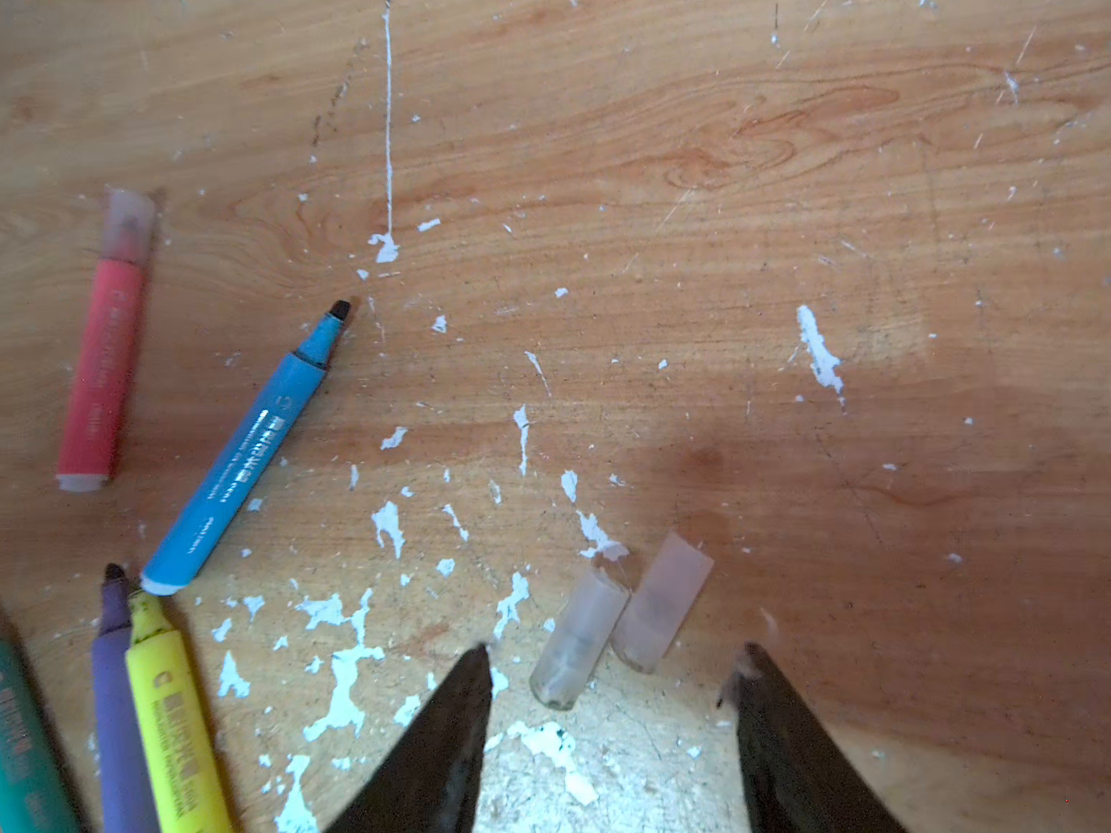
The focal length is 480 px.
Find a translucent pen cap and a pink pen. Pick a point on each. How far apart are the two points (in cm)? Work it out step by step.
Translucent pen cap: at (132, 209), depth ≈ 23.6 cm
Pink pen: at (108, 337), depth ≈ 21.8 cm
Difference across the image ≈ 6.1 cm
Depth difference = 23.6 − 21.8 = 1.8 cm
Straight-line distance = √(difference across the image² + depth difference²) = √(6.1² + 1.8²) = 6.4 cm
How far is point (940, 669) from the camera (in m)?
0.128
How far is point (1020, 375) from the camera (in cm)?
13.9
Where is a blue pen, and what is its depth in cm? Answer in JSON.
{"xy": [203, 522], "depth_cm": 18.2}
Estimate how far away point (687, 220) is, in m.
0.174
